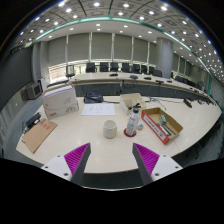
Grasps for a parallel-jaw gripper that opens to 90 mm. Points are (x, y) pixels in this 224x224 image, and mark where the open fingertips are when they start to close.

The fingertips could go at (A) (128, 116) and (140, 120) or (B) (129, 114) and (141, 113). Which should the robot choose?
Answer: B

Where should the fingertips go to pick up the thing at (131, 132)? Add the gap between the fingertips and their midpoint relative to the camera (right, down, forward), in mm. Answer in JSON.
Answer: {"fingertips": [[129, 112], [141, 114]], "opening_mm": 67, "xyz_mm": [129, 10, 484]}

